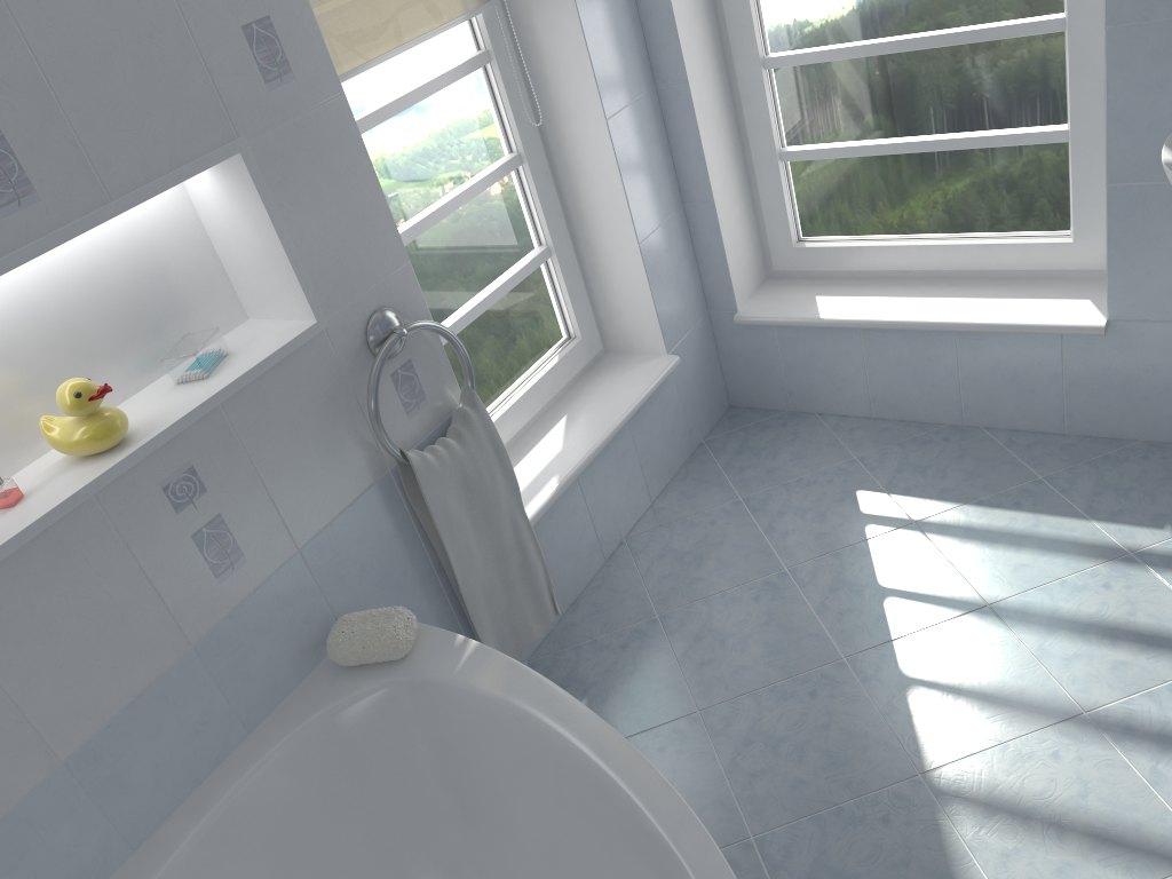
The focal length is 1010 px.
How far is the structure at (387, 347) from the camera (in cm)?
201.4
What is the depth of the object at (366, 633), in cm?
187.8
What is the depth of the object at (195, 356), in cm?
177.1
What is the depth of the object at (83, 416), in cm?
158.3
